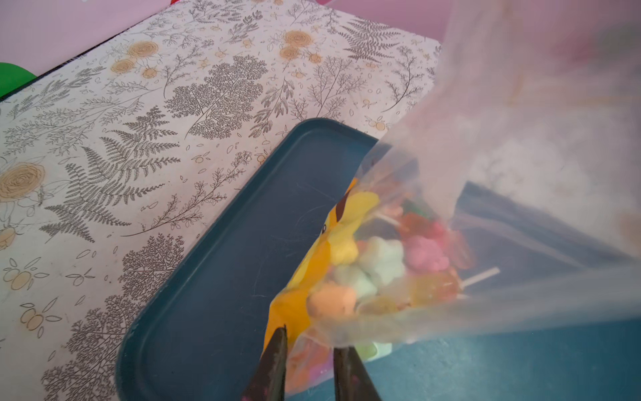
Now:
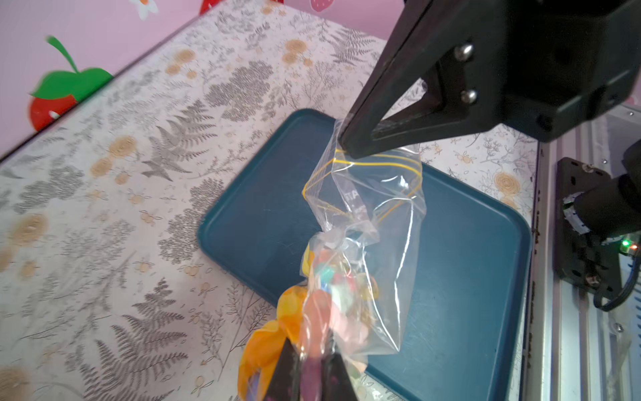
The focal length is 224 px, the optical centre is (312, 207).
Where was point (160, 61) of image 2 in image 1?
[106, 56]
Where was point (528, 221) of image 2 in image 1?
out of view
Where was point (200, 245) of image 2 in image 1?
[123, 385]
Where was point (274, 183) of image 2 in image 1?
[272, 242]
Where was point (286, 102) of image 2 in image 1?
[288, 110]
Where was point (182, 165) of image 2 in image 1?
[115, 211]
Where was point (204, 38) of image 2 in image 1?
[173, 28]
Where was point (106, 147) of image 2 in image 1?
out of view
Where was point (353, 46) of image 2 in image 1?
[373, 39]
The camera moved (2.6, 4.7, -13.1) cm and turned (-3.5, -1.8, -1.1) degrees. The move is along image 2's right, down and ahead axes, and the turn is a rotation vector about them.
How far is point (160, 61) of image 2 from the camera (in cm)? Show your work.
Match in image 1: (106, 56)
Lens distortion: small, but non-square pixels can throw off triangulation
Depth by eye ≈ 42.7 cm
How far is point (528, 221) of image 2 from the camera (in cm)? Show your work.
Match in image 1: out of view, so can't triangulate
Depth by eye ≈ 30.9 cm
